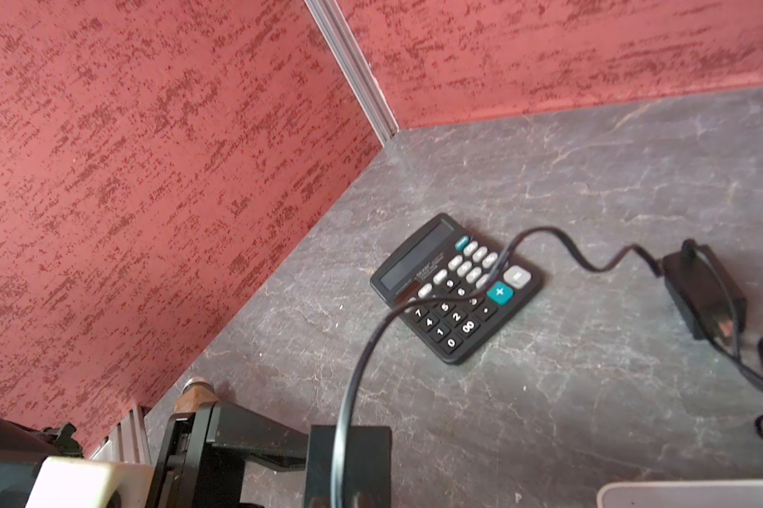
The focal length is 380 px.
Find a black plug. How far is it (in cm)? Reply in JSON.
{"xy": [700, 284], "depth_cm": 24.6}
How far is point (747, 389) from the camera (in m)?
0.228
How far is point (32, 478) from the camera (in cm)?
10.5
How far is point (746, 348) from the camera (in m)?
0.240
